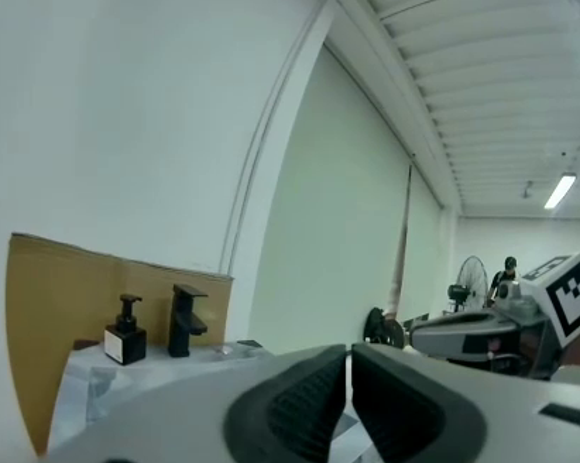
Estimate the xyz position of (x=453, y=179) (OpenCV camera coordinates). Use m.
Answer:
(2.549, -0.877, 2.686)

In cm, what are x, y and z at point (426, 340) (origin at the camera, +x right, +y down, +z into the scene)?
(12.6, 10.7, 16.0)

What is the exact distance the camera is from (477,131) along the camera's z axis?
166.5 cm

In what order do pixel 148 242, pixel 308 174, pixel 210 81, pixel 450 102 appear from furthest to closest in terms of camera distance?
1. pixel 450 102
2. pixel 308 174
3. pixel 210 81
4. pixel 148 242

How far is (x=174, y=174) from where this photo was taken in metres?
0.59

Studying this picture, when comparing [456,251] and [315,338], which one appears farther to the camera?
[456,251]

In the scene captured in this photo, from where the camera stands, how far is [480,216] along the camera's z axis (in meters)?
3.02

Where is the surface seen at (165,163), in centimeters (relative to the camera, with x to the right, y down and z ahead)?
(-34.9, -18.7, 57.1)

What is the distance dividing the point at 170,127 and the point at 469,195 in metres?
4.31

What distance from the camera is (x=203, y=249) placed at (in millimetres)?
642

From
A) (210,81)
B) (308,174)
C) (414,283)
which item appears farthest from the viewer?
(414,283)

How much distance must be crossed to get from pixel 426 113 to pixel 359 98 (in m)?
0.91

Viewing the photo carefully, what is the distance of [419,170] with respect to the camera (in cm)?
234.9

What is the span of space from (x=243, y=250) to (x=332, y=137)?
95.7cm

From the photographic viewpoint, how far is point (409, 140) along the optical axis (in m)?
1.95

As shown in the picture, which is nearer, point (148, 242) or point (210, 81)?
point (148, 242)

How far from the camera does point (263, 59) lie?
74.5 cm

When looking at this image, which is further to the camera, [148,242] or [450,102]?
[450,102]

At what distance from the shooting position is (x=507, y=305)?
13.9cm

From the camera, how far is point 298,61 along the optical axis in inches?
32.24

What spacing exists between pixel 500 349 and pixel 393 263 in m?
1.94

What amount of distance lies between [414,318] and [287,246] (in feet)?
7.76

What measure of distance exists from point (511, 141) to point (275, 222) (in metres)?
2.78
